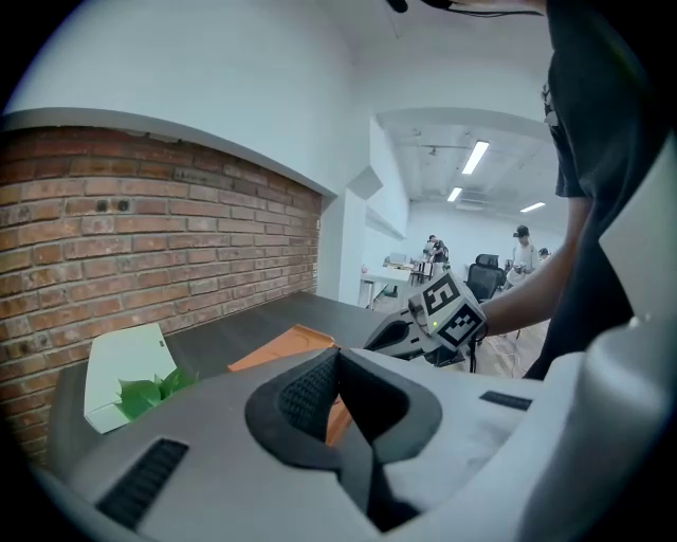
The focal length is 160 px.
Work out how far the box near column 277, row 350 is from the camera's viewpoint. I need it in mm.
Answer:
365 mm
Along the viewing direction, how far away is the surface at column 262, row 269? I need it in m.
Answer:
0.780 m
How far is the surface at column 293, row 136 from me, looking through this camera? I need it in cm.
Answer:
62.1 cm
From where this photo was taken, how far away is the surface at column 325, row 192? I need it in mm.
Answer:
1010 mm
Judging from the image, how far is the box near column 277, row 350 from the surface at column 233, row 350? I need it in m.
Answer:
0.198 m
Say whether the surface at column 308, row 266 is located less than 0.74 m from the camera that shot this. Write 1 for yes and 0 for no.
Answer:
0
